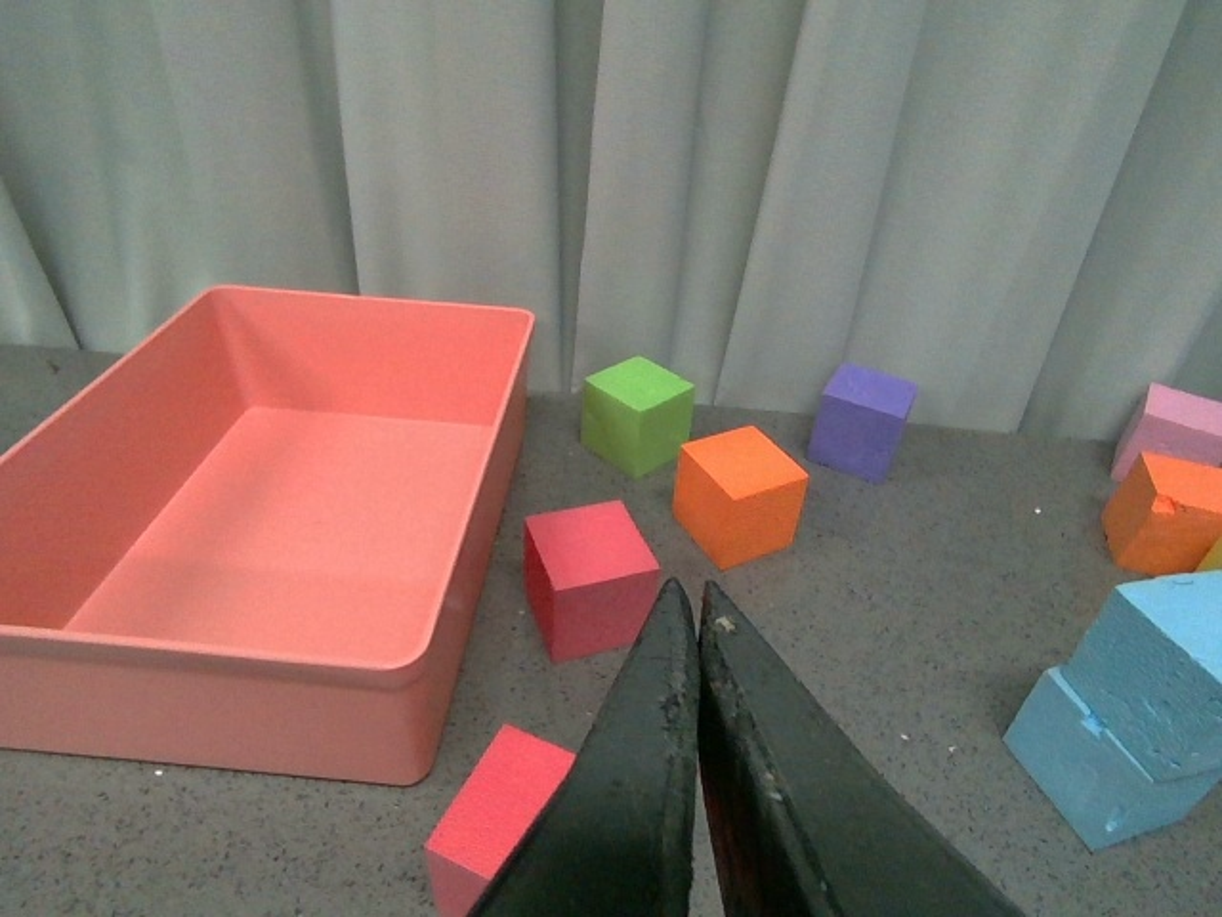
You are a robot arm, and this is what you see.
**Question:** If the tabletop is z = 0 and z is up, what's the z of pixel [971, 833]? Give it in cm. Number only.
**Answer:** 0.0

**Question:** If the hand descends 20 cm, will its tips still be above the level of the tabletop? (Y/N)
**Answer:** Y

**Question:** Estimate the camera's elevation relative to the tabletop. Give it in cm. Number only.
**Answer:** 33.8

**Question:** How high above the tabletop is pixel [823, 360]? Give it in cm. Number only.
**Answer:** 5.5

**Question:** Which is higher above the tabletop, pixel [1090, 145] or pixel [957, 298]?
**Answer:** pixel [1090, 145]

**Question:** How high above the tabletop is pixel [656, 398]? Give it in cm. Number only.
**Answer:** 6.1

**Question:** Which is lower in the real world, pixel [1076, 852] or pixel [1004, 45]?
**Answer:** pixel [1076, 852]

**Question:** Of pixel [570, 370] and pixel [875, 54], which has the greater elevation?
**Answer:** pixel [875, 54]

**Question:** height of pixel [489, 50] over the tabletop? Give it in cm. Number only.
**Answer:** 26.4

